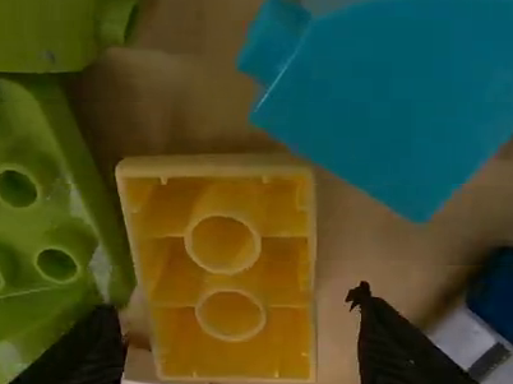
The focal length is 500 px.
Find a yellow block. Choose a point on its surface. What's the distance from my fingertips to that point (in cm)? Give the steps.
Where the fingertips would meet: pixel (240, 328), depth ≈ 9.5 cm
Yellow block: pixel (296, 311), depth ≈ 9.5 cm
Ahead = object depth - fingertip depth = 9.5 - 9.5 = 0.0 cm
Right of the fingertips ≈ 1.1 cm
Down from the fingertips ≈ -0.3 cm
Straight-line distance = sqrt(ahead^2 + right^2 + down^2) = sqrt(0.0^2 + 1.1^2 + (-0.3)^2) = 1.1 cm
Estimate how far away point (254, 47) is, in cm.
6.6
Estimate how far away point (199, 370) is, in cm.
9.8
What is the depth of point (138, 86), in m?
0.099
